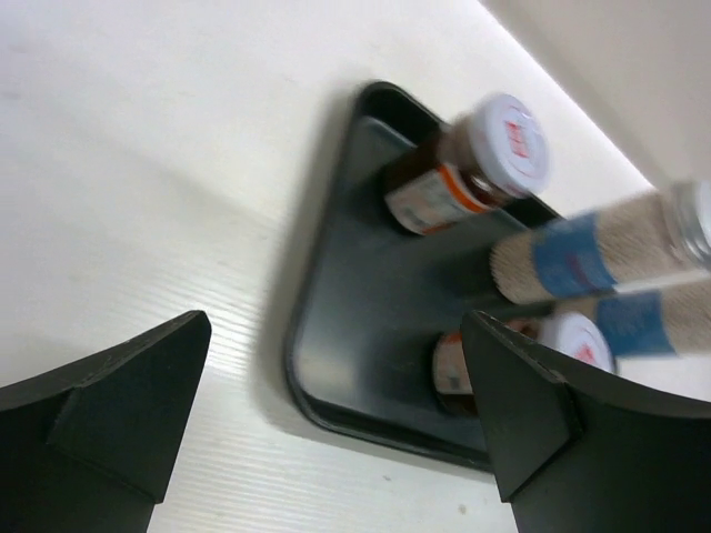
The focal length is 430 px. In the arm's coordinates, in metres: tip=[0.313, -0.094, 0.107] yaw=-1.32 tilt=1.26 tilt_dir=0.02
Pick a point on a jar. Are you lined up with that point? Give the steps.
Jar: at (571, 333)
Going straight down, the gripper lands at: (228, 350)
Gap right in the picture ≈ 0.158 m
Gap up in the picture ≈ 0.010 m
Picture right, in the arm's axes = (cos(yaw), sin(yaw)) = (cos(-1.32), sin(-1.32)) = (0.248, -0.969)
Picture up, in the arm's axes = (-sin(yaw), cos(yaw)) = (0.969, 0.248)
Move = gap right × picture right + gap up × picture up = 0.158 × (0.248, -0.969) + 0.010 × (0.969, 0.248) = (0.049, -0.151) m
Goal = tip + move = (0.313, -0.094) + (0.049, -0.151) = (0.362, -0.245) m
Length of the move = √(0.049² + (-0.151)²) = 0.159 m
Lined up (within 0.02 m)? 0.159 ≥ 0.02, so no
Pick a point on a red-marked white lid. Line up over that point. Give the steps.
Red-marked white lid: at (507, 139)
Going straight down, the gripper lands at: (228, 350)
Gap right in the picture ≈ 0.114 m
Gap up in the picture ≈ 0.116 m
Picture right, in the arm's axes = (cos(yaw), sin(yaw)) = (cos(-1.32), sin(-1.32)) = (0.248, -0.969)
Picture up, in the arm's axes = (-sin(yaw), cos(yaw)) = (0.969, 0.248)
Move = gap right × picture right + gap up × picture up = 0.114 × (0.248, -0.969) + 0.116 × (0.969, 0.248) = (0.141, -0.082) m
Goal = tip + move = (0.313, -0.094) + (0.141, -0.082) = (0.454, -0.176) m
Length of the move = √(0.141² + (-0.082)²) = 0.163 m
Already lined up (within 0.02 m)? 0.163 ≥ 0.02, so no
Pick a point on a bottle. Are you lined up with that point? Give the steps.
Bottle: at (474, 166)
Going straight down, the gripper lands at: (228, 350)
Gap right in the picture ≈ 0.104 m
Gap up in the picture ≈ 0.103 m
Picture right, in the arm's axes = (cos(yaw), sin(yaw)) = (cos(-1.32), sin(-1.32)) = (0.248, -0.969)
Picture up, in the arm's axes = (-sin(yaw), cos(yaw)) = (0.969, 0.248)
Move = gap right × picture right + gap up × picture up = 0.104 × (0.248, -0.969) + 0.103 × (0.969, 0.248) = (0.126, -0.075) m
Goal = tip + move = (0.313, -0.094) + (0.126, -0.075) = (0.439, -0.169) m
Length of the move = √(0.126² + (-0.075)²) = 0.147 m
Lined up (within 0.02 m)? 0.147 ≥ 0.02, so no
